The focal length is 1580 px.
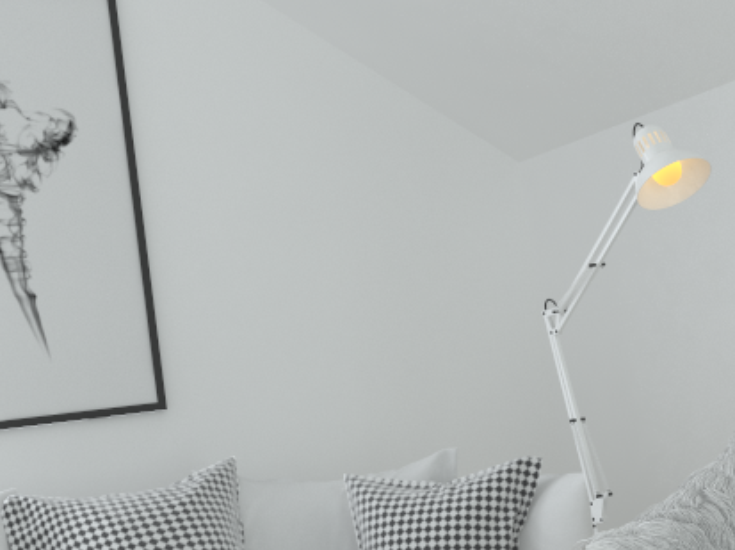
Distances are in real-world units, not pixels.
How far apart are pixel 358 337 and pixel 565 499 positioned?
1.11 metres

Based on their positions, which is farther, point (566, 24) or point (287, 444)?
point (287, 444)

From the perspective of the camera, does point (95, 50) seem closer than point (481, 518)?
No

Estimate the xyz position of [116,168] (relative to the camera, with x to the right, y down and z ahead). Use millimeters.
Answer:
(-613, -262, 3988)

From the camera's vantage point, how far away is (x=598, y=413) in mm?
4292

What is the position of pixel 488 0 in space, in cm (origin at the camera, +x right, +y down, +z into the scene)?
(29, -66, 382)

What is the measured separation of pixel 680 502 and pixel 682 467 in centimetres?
137

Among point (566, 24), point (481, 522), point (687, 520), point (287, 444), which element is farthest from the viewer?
point (287, 444)

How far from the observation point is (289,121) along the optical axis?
4.23 meters

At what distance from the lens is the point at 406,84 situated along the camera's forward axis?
437 centimetres

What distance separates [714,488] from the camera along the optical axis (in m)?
2.67

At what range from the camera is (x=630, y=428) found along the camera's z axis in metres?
4.17

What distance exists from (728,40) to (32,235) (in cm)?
170

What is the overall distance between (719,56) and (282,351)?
1.35 m

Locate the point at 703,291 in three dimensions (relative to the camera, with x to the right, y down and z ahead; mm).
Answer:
(835, 39, 3864)

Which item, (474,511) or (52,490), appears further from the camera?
(52,490)

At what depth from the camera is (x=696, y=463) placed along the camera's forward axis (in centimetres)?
393

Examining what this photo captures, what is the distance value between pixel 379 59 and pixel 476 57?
0.32 meters

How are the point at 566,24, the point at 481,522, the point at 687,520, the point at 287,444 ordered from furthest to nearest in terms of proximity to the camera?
1. the point at 287,444
2. the point at 566,24
3. the point at 481,522
4. the point at 687,520

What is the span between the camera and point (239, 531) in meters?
3.53

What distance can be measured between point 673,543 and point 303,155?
198cm

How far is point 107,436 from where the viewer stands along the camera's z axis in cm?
388

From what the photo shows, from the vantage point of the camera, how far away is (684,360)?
3.95 m
